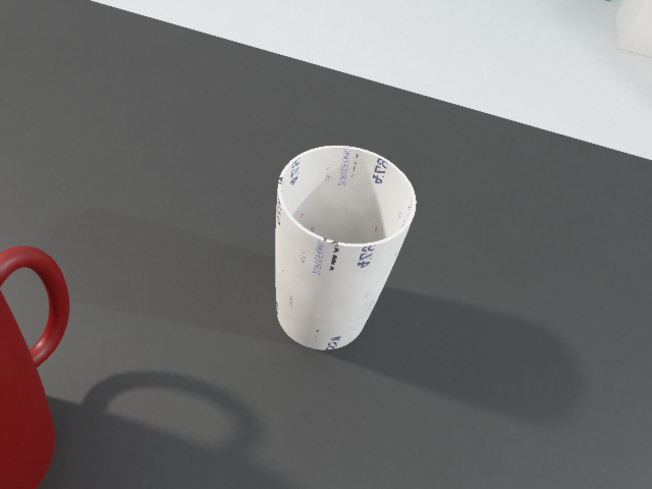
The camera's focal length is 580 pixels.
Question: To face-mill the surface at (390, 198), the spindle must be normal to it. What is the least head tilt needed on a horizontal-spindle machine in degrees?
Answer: 2 degrees

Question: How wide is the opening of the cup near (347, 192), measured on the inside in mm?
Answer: 68mm

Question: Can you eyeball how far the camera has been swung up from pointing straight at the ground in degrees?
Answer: 40 degrees

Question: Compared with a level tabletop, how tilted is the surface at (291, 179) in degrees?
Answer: 89 degrees

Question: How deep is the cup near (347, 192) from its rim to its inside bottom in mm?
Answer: 109mm

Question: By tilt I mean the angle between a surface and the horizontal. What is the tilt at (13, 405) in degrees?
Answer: 88 degrees

